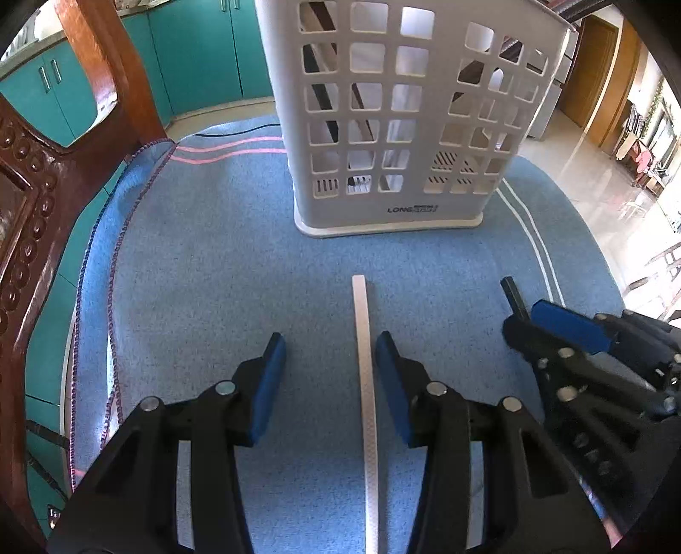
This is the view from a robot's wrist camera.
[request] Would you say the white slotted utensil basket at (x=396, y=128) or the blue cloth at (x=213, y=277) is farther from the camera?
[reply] blue cloth
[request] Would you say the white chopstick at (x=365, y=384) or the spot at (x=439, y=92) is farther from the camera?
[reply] white chopstick at (x=365, y=384)
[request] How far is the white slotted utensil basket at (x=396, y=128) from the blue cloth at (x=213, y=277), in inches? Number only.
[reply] 5.0
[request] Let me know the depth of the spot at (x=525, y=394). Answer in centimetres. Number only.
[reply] 10.4
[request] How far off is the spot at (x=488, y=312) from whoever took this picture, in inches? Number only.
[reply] 5.2
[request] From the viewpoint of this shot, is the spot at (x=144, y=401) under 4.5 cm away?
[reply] no
